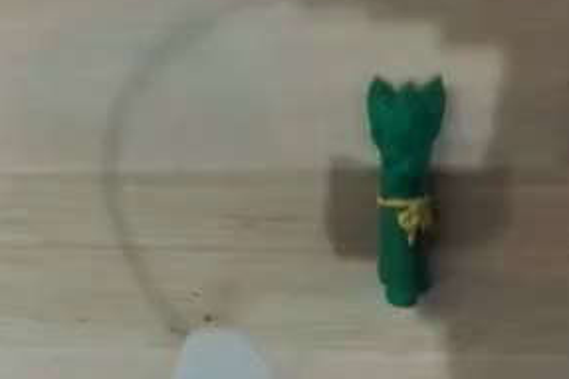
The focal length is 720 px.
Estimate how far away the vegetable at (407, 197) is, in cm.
31.5
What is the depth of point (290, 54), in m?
0.334
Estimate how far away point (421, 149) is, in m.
0.319
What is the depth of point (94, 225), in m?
0.362
